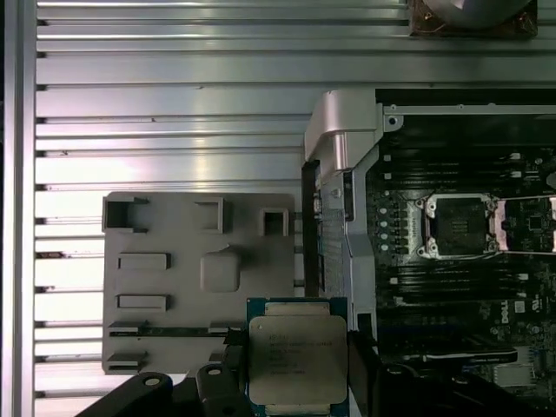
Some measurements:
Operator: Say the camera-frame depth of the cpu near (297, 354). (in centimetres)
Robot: roughly 14.9 cm
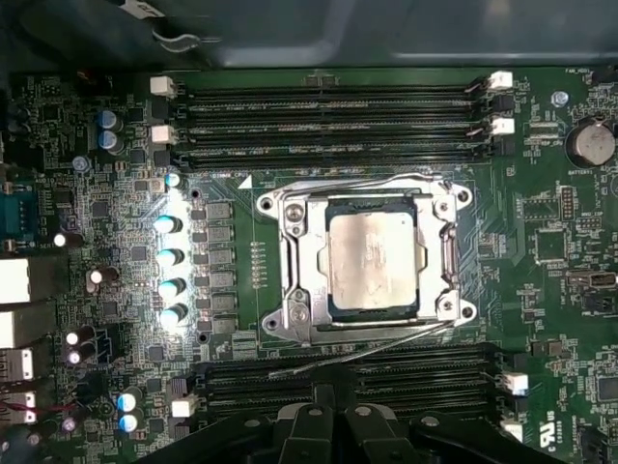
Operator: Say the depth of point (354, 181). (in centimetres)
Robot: roughly 18.0 cm
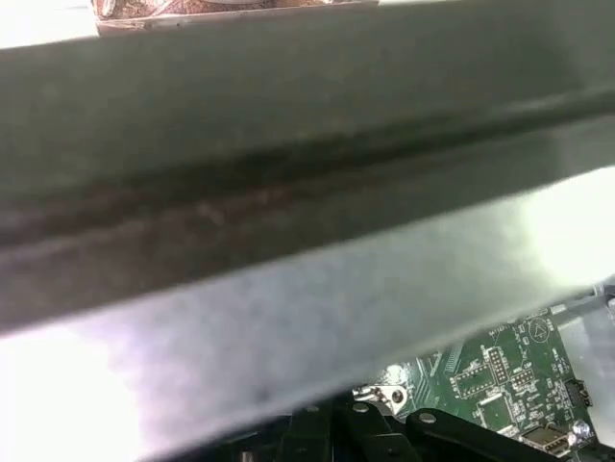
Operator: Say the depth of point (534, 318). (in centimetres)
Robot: roughly 19.5 cm
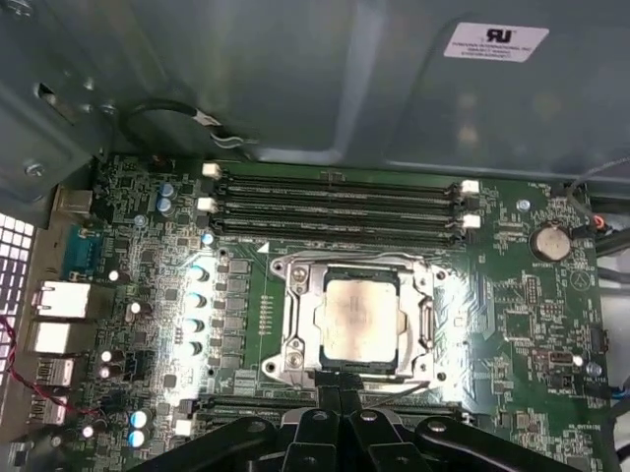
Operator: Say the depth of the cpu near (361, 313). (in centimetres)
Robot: roughly 21.5 cm
